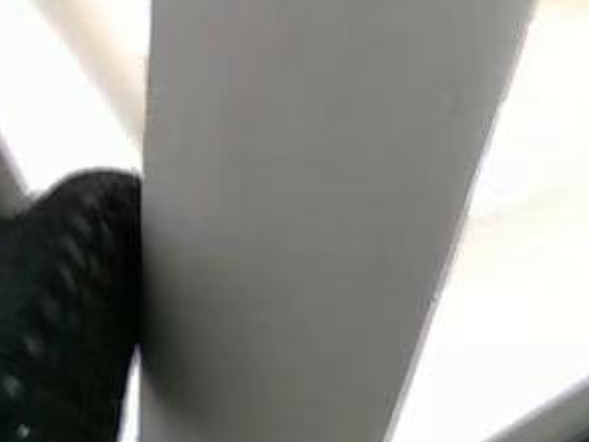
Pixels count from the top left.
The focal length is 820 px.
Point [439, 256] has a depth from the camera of 8 centimetres.
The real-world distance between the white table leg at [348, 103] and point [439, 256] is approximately 2 centimetres.
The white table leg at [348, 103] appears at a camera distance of 7 centimetres.
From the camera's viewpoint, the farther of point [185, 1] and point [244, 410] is point [244, 410].
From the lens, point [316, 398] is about 9 centimetres away.
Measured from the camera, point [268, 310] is 8 centimetres away.
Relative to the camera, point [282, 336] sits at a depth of 8 centimetres.
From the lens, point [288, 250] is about 8 centimetres away.
